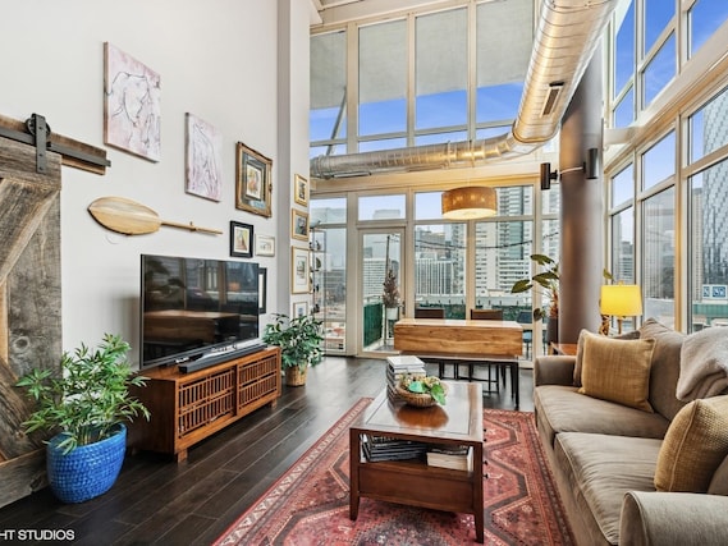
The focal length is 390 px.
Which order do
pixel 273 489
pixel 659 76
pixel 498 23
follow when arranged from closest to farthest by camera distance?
pixel 273 489 < pixel 659 76 < pixel 498 23

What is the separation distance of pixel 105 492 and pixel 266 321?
245 centimetres

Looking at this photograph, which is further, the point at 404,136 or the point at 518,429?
the point at 404,136

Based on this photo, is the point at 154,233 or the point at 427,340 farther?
the point at 427,340

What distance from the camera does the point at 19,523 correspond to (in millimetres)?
2069

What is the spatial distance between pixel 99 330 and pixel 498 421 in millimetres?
3219

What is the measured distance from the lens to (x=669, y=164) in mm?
3617

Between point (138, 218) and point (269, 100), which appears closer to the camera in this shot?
point (138, 218)

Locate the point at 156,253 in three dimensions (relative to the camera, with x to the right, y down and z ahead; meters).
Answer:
(-1.69, -0.16, 3.22)

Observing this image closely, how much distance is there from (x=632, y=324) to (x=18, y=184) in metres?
5.81

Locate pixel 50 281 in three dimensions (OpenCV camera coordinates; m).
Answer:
(-1.91, 0.05, 2.43)

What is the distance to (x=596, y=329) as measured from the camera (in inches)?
164

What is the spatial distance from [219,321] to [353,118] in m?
4.27

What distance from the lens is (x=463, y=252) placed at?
19.3 feet

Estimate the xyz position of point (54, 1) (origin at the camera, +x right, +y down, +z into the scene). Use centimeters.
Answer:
(-192, -168, 247)

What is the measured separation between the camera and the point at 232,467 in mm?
2645

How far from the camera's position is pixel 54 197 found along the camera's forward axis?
2.43 meters

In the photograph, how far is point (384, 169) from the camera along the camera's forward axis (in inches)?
216

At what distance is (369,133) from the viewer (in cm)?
627

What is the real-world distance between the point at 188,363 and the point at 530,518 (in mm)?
2486

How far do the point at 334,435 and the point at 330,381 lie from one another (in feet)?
5.48

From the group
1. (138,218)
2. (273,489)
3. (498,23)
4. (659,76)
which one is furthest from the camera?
(498,23)

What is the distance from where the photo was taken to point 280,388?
4.11 metres
